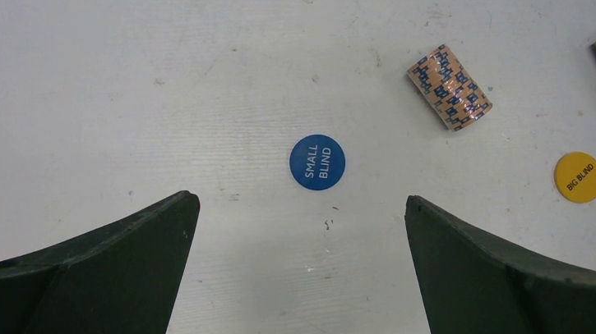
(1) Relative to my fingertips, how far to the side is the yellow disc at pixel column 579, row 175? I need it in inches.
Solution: 10 inches to the right
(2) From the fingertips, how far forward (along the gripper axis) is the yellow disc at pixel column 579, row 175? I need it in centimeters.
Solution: 12 centimeters
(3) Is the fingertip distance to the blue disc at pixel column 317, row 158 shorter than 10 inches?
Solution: yes
